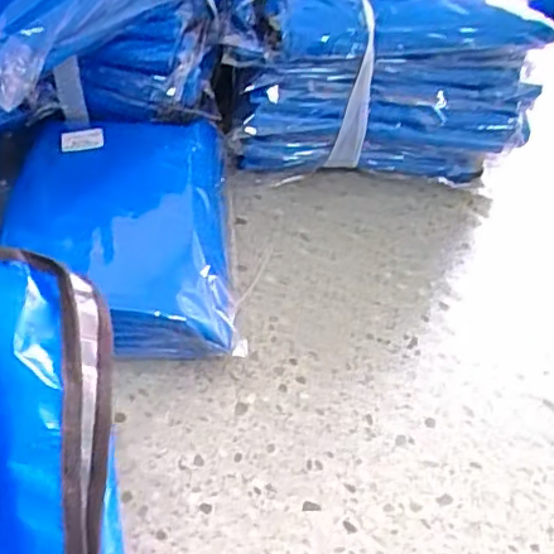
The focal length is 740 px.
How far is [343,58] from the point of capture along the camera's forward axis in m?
0.735

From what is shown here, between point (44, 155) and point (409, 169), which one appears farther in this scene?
point (409, 169)

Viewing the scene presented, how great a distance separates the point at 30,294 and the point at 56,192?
1.160 feet

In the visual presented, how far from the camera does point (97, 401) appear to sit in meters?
0.410

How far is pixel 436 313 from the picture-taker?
2.206 ft

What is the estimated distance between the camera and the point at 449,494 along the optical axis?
53.6 centimetres

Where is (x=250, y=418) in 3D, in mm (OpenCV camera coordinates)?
(-20, 108, 566)

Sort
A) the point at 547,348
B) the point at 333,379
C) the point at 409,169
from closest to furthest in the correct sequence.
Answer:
1. the point at 333,379
2. the point at 547,348
3. the point at 409,169

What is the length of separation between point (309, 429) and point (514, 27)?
0.435m

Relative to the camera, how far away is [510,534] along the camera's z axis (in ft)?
1.697

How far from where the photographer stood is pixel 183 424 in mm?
552

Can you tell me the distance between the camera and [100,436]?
40.7 cm

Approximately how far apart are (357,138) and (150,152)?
8.54 inches

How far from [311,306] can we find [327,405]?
0.365 ft

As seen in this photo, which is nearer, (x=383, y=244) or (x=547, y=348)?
(x=547, y=348)

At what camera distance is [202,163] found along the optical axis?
0.770 meters

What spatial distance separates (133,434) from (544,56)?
87.1 centimetres

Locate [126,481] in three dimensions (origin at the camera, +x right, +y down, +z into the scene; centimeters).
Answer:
(-10.4, 14.1, 50.8)

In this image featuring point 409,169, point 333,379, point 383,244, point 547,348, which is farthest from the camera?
point 409,169

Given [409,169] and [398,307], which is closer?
[398,307]

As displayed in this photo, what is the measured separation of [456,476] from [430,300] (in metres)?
0.186

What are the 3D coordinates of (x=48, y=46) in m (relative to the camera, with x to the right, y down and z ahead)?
(-0.198, -0.200, 0.634)

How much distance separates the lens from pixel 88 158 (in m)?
0.745
